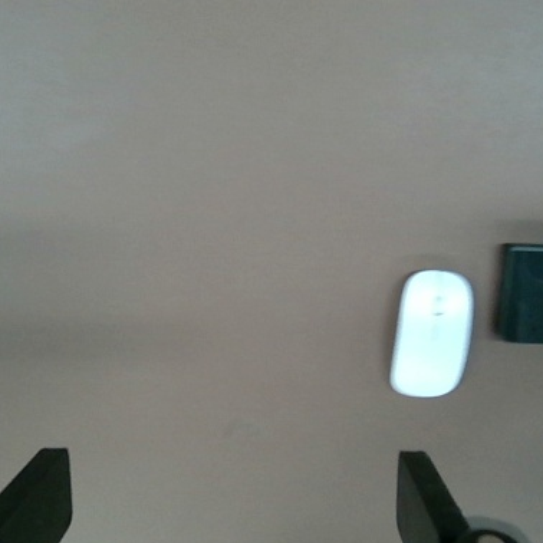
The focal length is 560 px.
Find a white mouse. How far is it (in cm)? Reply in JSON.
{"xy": [434, 315], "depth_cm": 46.1}
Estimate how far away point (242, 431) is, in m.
0.510
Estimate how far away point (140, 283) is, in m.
0.484
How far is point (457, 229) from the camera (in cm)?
46.8
